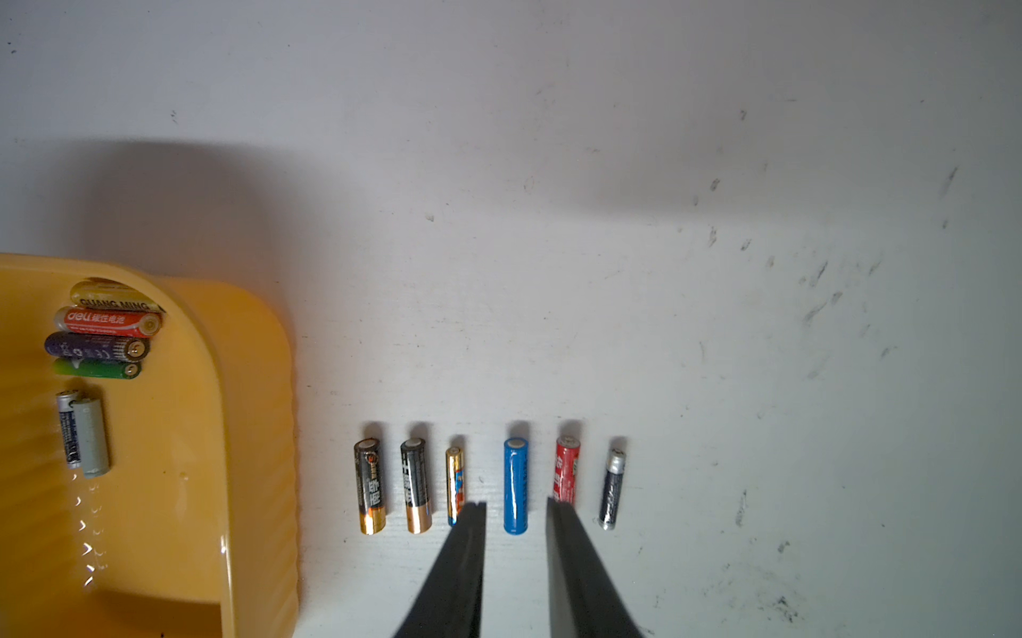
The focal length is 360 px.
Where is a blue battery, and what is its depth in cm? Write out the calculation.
Position in the image: (516, 446)
Edges: (516, 437), (516, 534)
Span in pixels = 534 - 437 = 97 px
Real span ~ 5.1 cm
Depth = focal length * real span / span in pixels = 360 * 5.1 / 97 = 18.9 cm
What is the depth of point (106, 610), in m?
0.22
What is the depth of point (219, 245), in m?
0.20
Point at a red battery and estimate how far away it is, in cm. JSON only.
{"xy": [566, 466], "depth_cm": 19.3}
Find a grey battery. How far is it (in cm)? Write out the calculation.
Position in the image: (87, 406)
Edges: (85, 398), (97, 476)
Span in pixels = sqrt((97 - 85)**2 + (476 - 398)**2) = 79 px
Real span ~ 4.4 cm
Depth = focal length * real span / span in pixels = 360 * 4.4 / 79 = 20.1 cm
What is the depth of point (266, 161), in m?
0.19
